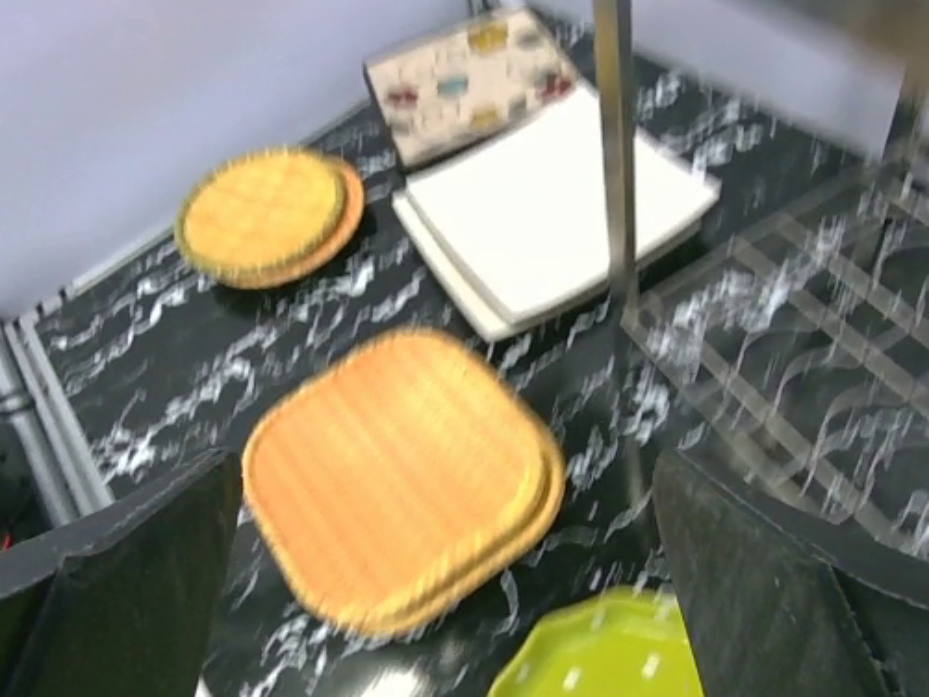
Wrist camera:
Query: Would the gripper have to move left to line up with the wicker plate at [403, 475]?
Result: Yes
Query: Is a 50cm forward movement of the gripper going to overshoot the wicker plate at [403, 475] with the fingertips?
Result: Yes
